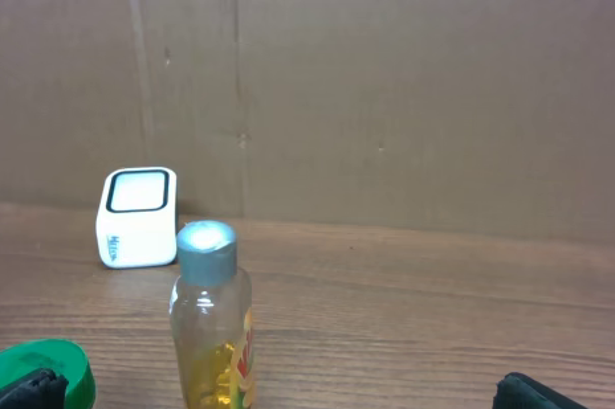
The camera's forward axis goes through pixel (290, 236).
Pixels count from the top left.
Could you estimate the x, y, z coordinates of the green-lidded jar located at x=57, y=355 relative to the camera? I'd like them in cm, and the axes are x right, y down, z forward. [-13.8, 7.1, 25.3]
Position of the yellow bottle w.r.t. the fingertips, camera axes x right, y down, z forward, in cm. [-4.2, -0.2, 13.1]
